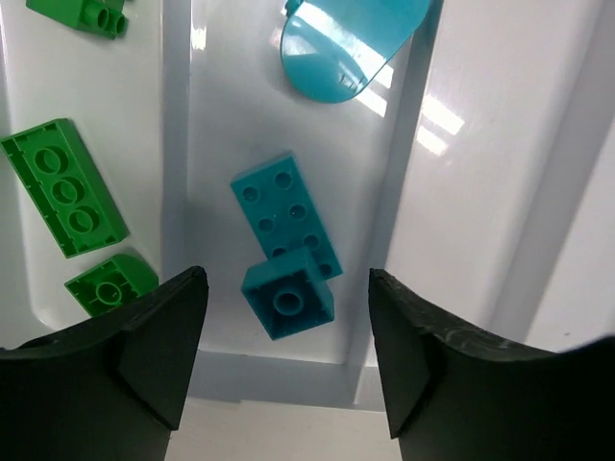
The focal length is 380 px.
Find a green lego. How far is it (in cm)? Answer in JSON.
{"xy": [52, 162], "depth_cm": 18.2}
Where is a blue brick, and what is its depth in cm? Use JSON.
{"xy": [284, 288], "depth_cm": 16.4}
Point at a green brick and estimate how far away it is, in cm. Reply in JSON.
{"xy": [97, 16], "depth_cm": 14.5}
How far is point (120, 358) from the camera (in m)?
0.080
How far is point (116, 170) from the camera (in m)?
0.191
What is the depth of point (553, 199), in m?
0.194
